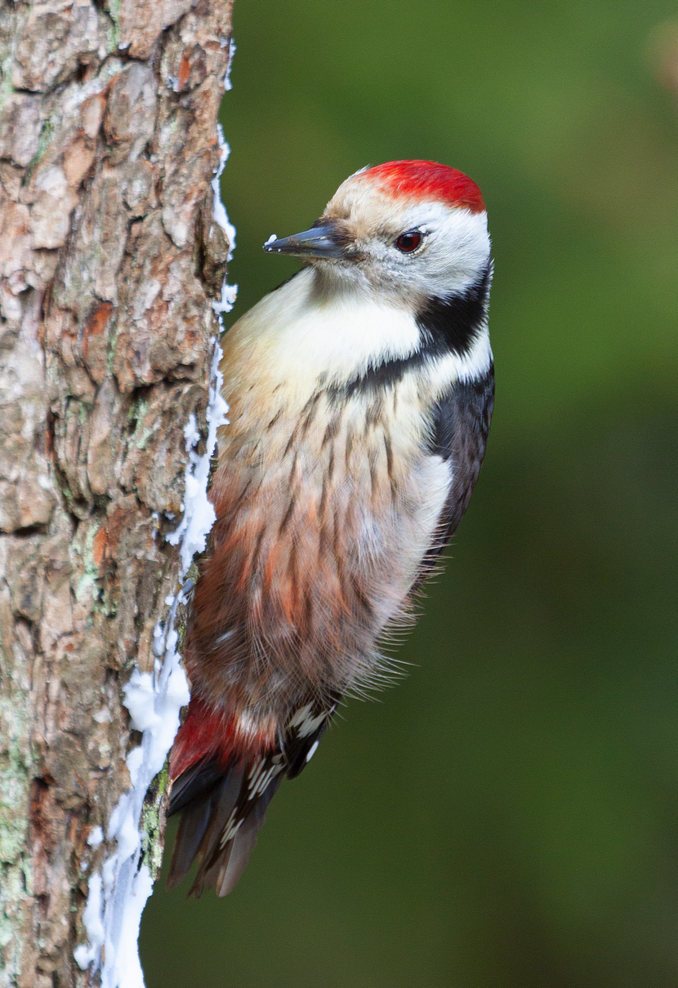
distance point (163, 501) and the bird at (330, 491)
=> 6.2 cm
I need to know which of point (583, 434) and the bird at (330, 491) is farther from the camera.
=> point (583, 434)
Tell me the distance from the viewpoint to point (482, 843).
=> 44.9 cm
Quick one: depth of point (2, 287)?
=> 24.6 cm
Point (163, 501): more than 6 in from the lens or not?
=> yes
